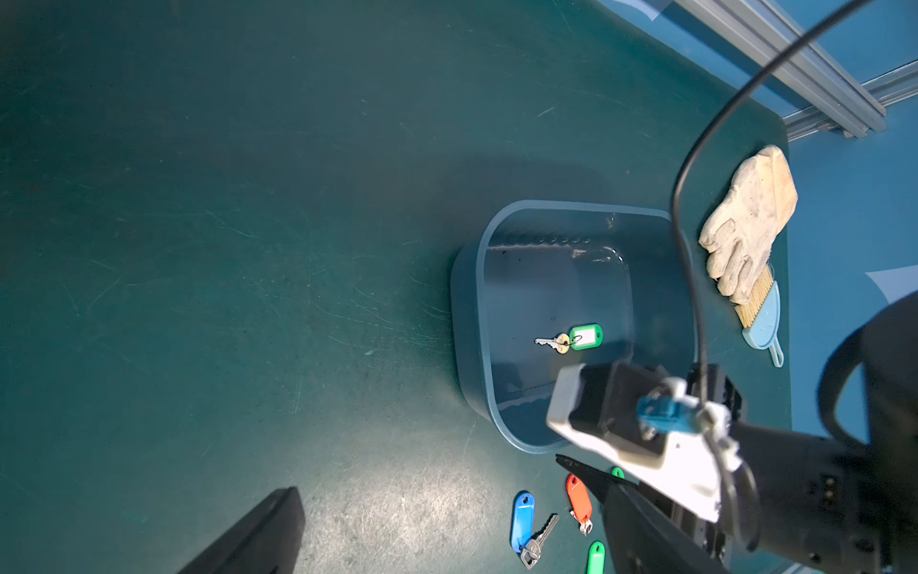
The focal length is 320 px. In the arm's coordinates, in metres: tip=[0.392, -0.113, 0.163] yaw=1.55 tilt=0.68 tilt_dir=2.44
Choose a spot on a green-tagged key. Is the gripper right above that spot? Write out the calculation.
Green-tagged key: at (584, 336)
Going straight down, the gripper lands at: (358, 386)
Gap right in the image ≈ 0.218 m
Gap up in the image ≈ 0.029 m
Image right, in the arm's axes = (cos(yaw), sin(yaw)) = (cos(1.55), sin(1.55)) = (0.021, 1.000)
Image up, in the arm's axes = (-sin(yaw), cos(yaw)) = (-1.000, 0.021)
Move = gap right × image right + gap up × image up = 0.218 × (0.021, 1.000) + 0.029 × (-1.000, 0.021) = (-0.024, 0.219) m
New position = tip + move = (0.392, -0.113) + (-0.024, 0.219) = (0.368, 0.106) m
Distance to move = √((-0.024)² + 0.219²) = 0.220 m
Lined up (within 0.02 m)? 0.220 ≥ 0.02, so no
